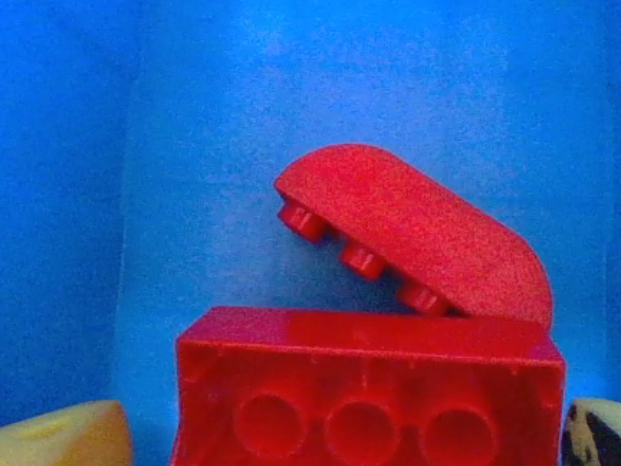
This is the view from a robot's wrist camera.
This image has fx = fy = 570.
The distance of point (250, 199) from the red brick at (365, 425) is about 7 cm.
The red brick at (365, 425) is at a depth of 9 cm.
Point (118, 368) appears at a camera distance of 14 cm.
Measured from the camera, point (306, 71) is 15 cm away.
Point (118, 368) and point (397, 30) are 11 cm apart.
Between point (397, 30) and point (72, 288), the more distant from the lens is point (397, 30).
